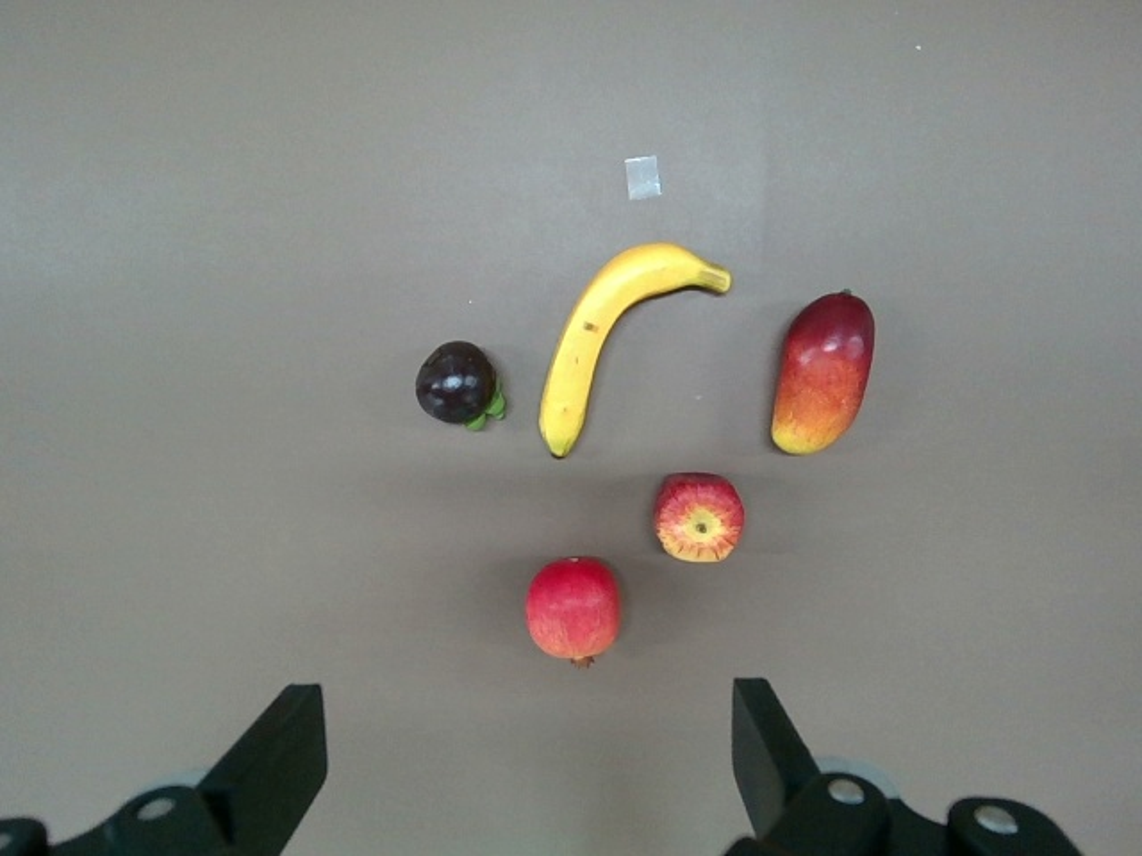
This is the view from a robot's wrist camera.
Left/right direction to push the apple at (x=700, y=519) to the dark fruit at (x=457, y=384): left.
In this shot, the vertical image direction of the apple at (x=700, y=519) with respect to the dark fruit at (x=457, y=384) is down.
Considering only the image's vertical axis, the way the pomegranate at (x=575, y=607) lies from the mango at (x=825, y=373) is down.
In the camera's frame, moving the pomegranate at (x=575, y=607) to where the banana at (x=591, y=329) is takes 1cm right, 21cm up and 2cm back.
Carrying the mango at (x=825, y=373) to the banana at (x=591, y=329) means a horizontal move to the left in the frame.
